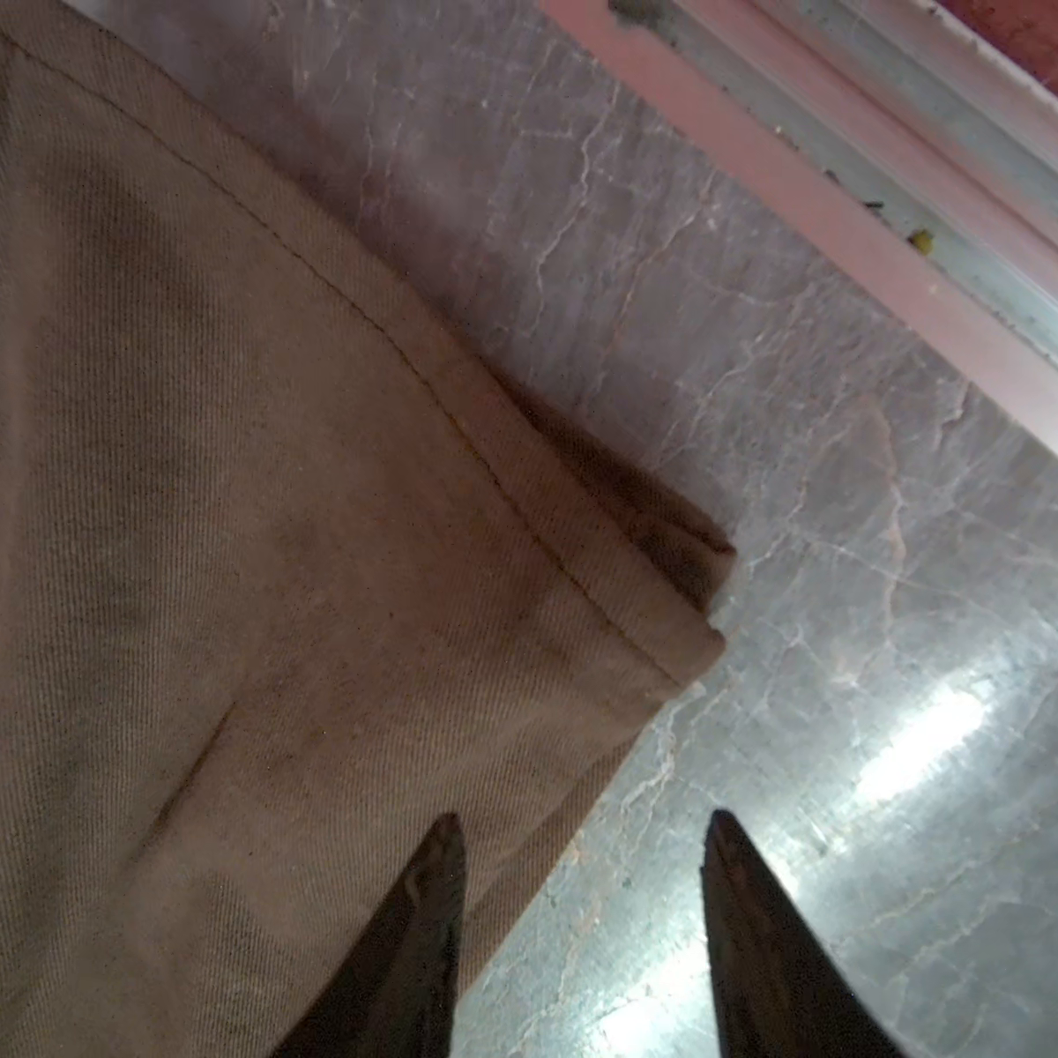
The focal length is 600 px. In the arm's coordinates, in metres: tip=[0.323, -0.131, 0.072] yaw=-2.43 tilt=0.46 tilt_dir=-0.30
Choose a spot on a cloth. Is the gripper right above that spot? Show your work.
Cloth: at (277, 600)
Where the gripper would land: (623, 720)
Gap right in the image: about -0.091 m
Gap up in the image: about 0.024 m
Image right, in the arm's axes = (cos(yaw), sin(yaw)) = (cos(-2.43), sin(-2.43)) = (-0.757, -0.653)
Image up, in the arm's axes = (-sin(yaw), cos(yaw)) = (0.653, -0.757)
Move = gap right * image right + gap up * image up = -0.091 * (-0.757, -0.653) + 0.024 * (0.653, -0.757) = (0.085, 0.041) m
Target = tip + move = (0.323, -0.131) + (0.085, 0.041) = (0.408, -0.090) m
Distance to move = sqrt(0.085^2 + 0.041^2) = 0.094 m
Lined up (within 0.02 m)? 0.094 >= 0.02, so no
